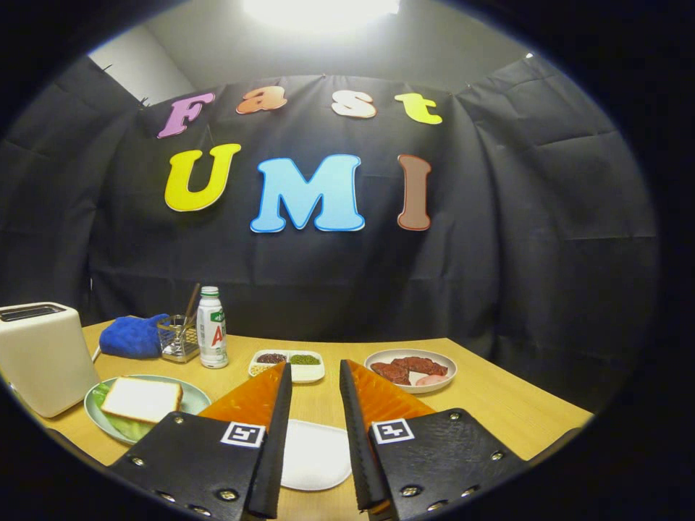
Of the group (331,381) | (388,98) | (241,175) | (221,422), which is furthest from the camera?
(388,98)

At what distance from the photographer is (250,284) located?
27.27 inches

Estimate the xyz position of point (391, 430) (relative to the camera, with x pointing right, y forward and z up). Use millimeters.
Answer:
(18, 60, -66)

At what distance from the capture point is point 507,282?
72.1cm

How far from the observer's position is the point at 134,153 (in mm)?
677

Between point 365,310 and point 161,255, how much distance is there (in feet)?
2.495

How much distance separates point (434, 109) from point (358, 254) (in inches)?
35.58

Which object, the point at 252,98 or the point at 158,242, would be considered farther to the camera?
the point at 252,98

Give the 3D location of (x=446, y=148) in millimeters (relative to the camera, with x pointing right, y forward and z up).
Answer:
(427, 824, 531)

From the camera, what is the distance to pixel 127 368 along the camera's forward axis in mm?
274

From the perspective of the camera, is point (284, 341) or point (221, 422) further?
point (284, 341)

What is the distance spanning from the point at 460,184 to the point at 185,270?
106.8 cm

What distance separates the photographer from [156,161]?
696mm

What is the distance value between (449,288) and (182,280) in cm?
92.5

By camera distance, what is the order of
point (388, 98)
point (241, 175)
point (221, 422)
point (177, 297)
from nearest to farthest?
1. point (221, 422)
2. point (177, 297)
3. point (241, 175)
4. point (388, 98)

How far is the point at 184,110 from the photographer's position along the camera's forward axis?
0.745 metres

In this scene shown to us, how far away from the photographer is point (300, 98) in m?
0.798

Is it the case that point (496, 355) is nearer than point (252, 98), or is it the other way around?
point (496, 355)

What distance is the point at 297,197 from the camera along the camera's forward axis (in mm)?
733

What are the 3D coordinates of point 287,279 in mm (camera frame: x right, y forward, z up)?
(-182, 709, -67)

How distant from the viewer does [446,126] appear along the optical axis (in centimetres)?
84.2

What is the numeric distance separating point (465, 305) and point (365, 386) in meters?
0.772

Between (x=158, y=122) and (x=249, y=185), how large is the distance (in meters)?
0.823
